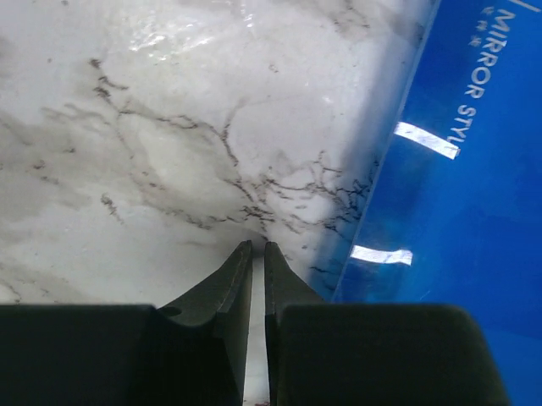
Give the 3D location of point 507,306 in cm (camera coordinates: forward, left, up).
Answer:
(18.3, -13.0, -5.6)

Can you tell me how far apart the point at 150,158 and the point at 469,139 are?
0.14 meters

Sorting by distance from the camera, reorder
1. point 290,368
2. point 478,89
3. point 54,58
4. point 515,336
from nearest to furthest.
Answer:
point 290,368 < point 54,58 < point 478,89 < point 515,336

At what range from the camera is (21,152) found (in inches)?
5.02

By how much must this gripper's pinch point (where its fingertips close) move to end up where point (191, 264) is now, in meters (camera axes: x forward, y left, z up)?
(0.003, 0.031, -0.007)

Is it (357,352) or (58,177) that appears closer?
(357,352)

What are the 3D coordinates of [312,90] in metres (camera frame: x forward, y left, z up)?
(0.133, -0.015, 0.047)

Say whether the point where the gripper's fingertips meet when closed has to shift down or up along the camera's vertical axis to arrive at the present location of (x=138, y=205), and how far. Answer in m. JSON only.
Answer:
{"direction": "up", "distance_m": 0.020}

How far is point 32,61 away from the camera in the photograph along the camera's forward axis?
0.12m

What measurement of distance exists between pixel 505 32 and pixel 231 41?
4.37 inches

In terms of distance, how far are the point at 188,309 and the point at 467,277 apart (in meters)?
0.15

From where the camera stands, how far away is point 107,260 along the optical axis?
0.15 meters

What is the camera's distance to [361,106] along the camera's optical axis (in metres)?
0.14

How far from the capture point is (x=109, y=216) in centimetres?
14.0

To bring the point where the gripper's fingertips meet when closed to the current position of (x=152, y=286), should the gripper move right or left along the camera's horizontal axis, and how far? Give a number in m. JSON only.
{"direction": "left", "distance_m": 0.049}

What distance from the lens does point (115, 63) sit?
0.12m

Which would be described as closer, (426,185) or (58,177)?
(58,177)

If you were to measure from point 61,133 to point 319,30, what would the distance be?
10.7 cm

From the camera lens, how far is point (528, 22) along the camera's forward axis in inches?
5.26

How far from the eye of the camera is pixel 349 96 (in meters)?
0.14

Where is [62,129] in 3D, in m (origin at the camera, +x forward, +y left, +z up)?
(0.127, 0.082, 0.030)

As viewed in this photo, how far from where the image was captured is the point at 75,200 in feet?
0.45

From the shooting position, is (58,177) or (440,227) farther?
(440,227)

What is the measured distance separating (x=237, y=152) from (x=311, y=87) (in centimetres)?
4.0

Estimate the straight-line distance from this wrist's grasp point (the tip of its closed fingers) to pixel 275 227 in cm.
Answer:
1.2

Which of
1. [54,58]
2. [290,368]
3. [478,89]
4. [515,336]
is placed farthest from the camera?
[515,336]

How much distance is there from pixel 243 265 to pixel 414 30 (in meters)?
0.11
